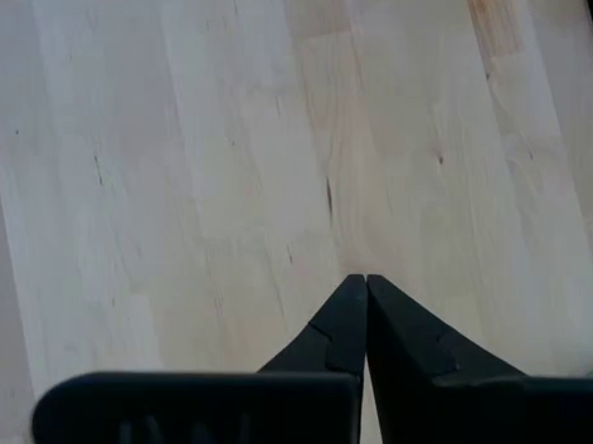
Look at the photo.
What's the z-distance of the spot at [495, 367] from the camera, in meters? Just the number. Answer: 0.058
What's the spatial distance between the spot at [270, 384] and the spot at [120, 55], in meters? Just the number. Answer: 0.347
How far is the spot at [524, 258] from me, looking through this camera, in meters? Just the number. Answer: 0.292
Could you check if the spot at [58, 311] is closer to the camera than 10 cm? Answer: no
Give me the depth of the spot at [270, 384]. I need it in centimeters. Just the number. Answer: 3.5
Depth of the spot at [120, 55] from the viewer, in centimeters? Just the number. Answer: 32.3
